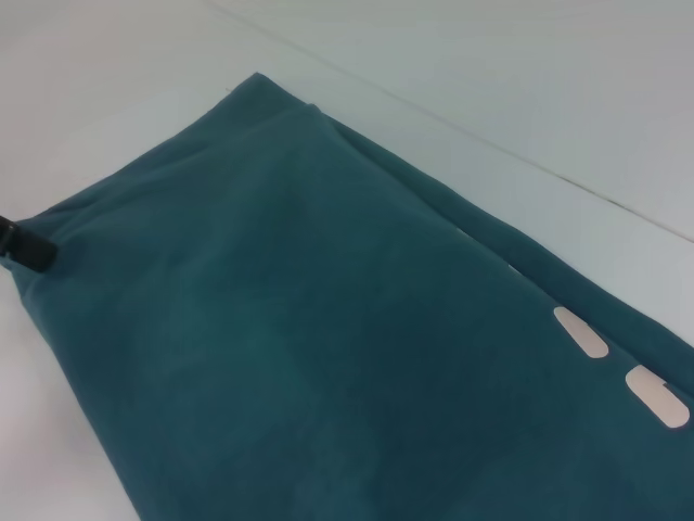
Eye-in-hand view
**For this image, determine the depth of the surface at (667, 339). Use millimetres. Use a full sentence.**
The surface at (667, 339) has a depth from the camera of 322 millimetres.

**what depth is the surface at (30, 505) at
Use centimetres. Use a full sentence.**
The z-distance from the camera to the surface at (30, 505) is 30.8 centimetres.

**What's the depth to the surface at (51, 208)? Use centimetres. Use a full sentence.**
The surface at (51, 208) appears at a camera distance of 41.9 centimetres.

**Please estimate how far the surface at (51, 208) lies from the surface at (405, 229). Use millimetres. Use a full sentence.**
The real-world distance between the surface at (51, 208) and the surface at (405, 229) is approximately 224 millimetres.

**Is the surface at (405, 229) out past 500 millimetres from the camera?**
No.

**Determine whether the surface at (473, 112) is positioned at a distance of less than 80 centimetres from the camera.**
Yes.

